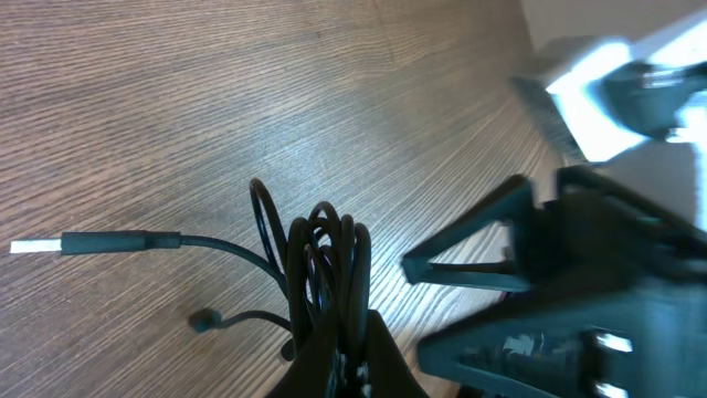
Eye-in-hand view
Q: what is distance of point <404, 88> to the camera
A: 15.2 in
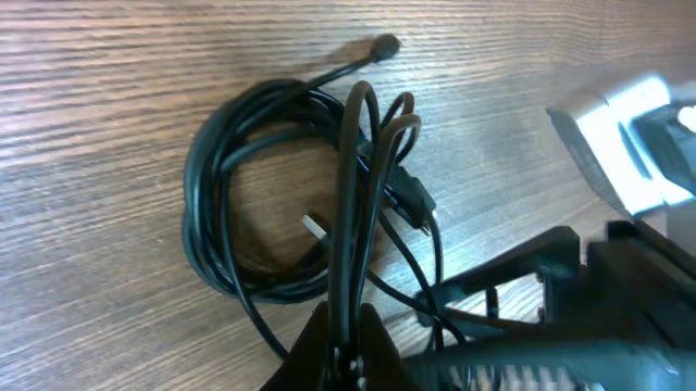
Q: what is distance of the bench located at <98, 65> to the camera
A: 4.4 in
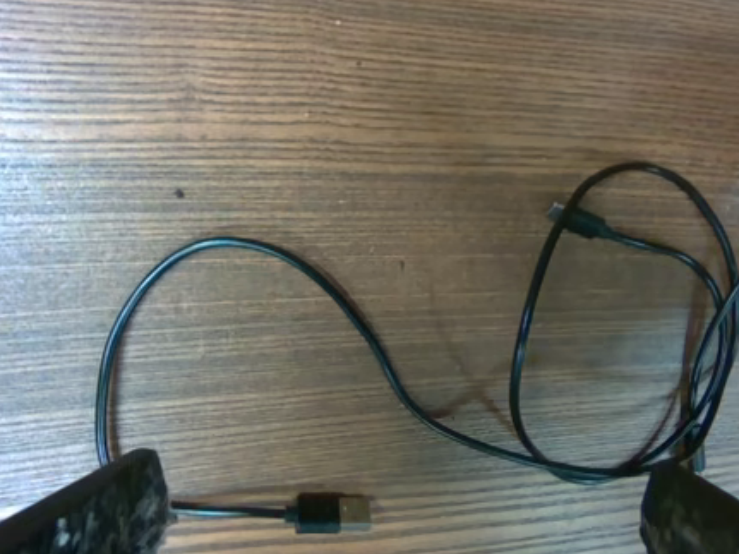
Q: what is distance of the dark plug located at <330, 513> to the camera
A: 8.2 in
